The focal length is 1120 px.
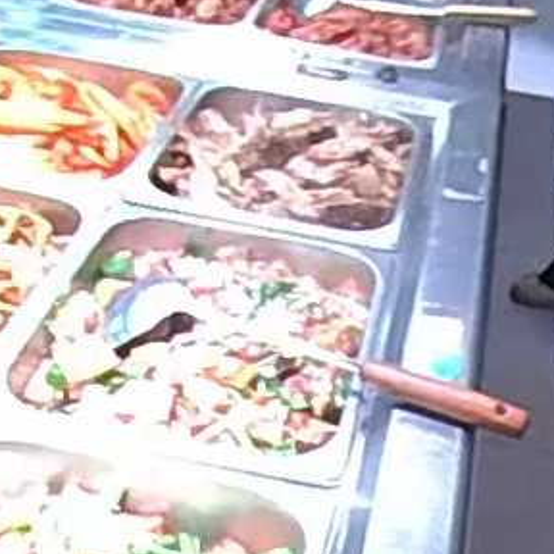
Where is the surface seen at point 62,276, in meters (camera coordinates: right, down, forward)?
(-0.182, 0.000, 0.971)

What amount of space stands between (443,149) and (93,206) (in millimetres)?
393

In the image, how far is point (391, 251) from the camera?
1028 mm

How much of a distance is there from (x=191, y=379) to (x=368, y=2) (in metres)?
0.91

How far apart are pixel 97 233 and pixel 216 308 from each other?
7.15 inches

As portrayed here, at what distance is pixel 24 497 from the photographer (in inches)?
29.19

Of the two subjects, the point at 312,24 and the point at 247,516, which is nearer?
the point at 247,516

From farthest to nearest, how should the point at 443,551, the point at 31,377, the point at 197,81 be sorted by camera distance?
the point at 197,81 → the point at 31,377 → the point at 443,551

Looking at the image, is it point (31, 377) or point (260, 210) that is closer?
point (31, 377)

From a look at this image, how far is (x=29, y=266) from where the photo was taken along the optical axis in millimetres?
967

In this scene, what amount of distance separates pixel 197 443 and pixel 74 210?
0.32 meters

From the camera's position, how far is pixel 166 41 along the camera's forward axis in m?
1.36

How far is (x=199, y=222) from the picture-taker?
1.02 m

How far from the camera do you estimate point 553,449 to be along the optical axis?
2122 mm

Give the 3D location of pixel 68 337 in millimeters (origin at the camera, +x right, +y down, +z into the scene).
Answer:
(-157, 46, 859)

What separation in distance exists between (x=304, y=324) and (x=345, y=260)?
117 mm

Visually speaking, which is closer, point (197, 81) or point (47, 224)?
point (47, 224)

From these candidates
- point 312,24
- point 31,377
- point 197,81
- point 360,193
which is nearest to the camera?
point 31,377

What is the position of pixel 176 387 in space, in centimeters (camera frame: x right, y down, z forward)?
(-7.3, 8.1, 82.3)

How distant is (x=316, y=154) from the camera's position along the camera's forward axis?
115.2 cm

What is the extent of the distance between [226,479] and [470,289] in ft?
1.05

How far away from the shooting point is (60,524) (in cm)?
71.4

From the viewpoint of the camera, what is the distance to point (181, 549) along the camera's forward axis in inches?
27.99
